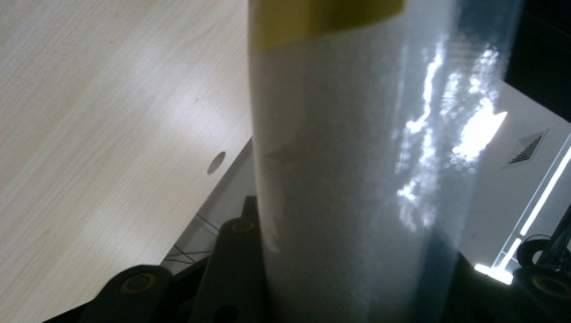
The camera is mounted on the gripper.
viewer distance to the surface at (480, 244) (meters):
2.226
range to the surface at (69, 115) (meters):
0.199
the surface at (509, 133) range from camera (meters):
2.308
